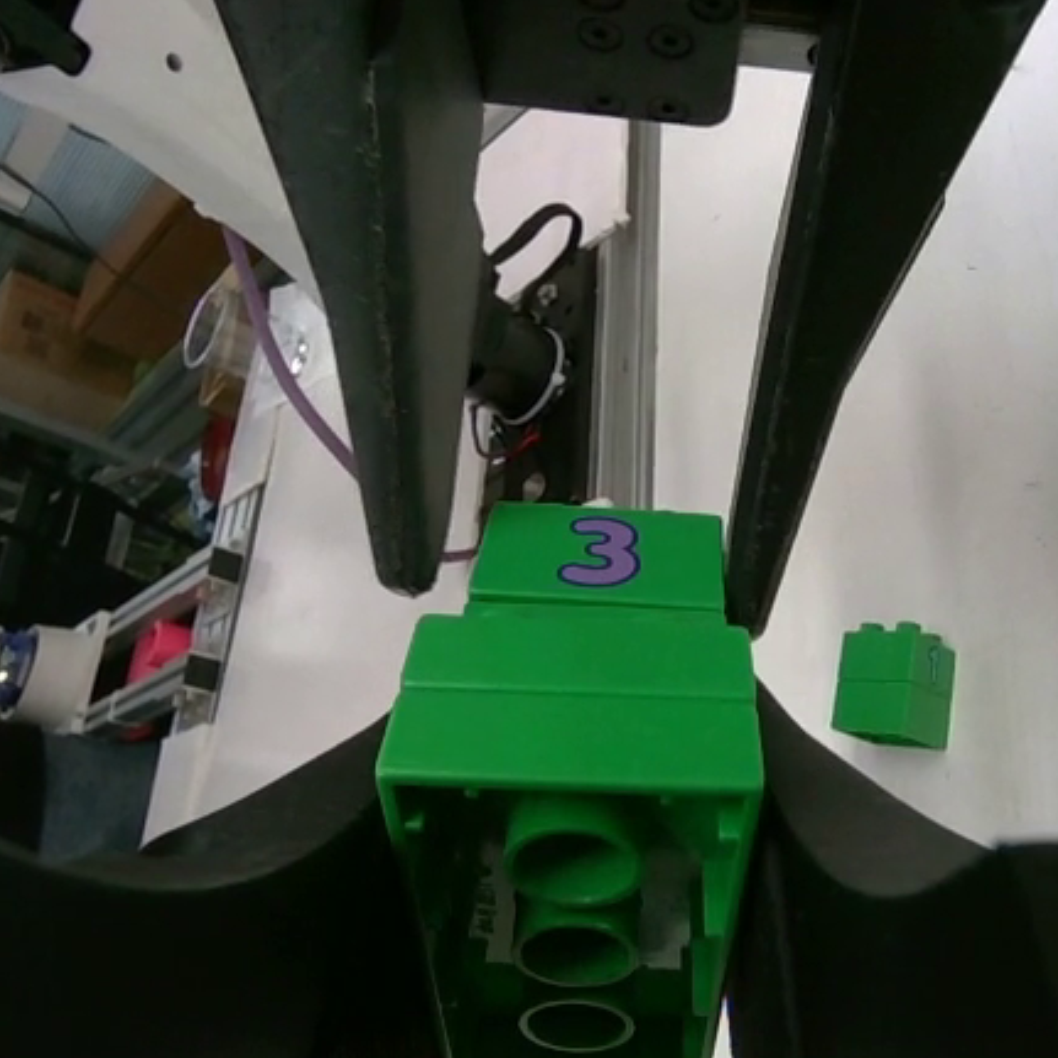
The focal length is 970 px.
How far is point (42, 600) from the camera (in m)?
1.989
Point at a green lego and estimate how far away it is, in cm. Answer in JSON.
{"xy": [573, 742], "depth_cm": 8.0}
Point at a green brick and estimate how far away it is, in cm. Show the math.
Position in the image: (546, 551)
Edges: (481, 552), (722, 564)
Span in pixels = sqrt((722 - 481)^2 + (564 - 552)^2) = 241 px
Actual span ≈ 3.1 cm
Depth = focal length * actual span / span in pixels = 970 * 3.1 / 241 = 12.5 cm
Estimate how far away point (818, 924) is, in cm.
5.5
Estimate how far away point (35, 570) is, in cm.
198.9
